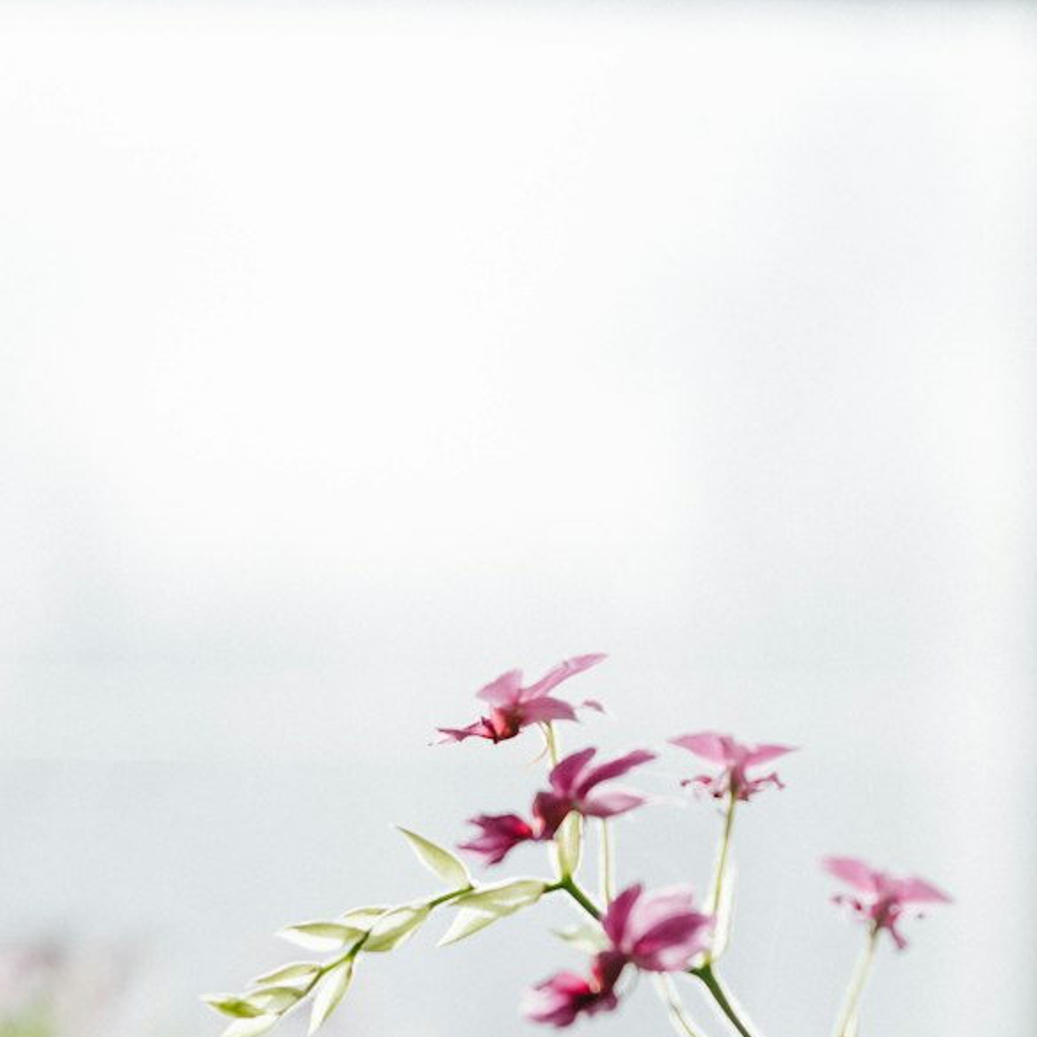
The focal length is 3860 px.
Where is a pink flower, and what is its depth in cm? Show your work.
Pixel: (624, 949)
Opposite edges: (528, 1020), (695, 902)
Size in the image = √((695 - 528)² + (1020 - 902)²) = 204 px
True size ≈ 3.7 cm
Distance from the camera = focal length · true size / size in the image = 3860 · 3.7 / 204 = 70.0 cm
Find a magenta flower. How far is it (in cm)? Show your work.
Pixel: (560, 801)
Opposite edges: (466, 851), (652, 755)
Size in the image = √((652 - 466)² + (851 - 755)²) = 209 px
True size ≈ 3.9 cm
Distance from the camera = focal length · true size / size in the image = 3860 · 3.9 / 209 = 72.0 cm
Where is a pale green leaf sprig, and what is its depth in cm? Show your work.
Pixel: (373, 940)
Opposite edges: (217, 1014), (556, 860)
Size in the image = √((556 - 217)² + (1014 - 860)²) = 372 px
True size ≈ 6.8 cm
Distance from the camera = focal length · true size / size in the image = 3860 · 6.8 / 372 = 70.6 cm
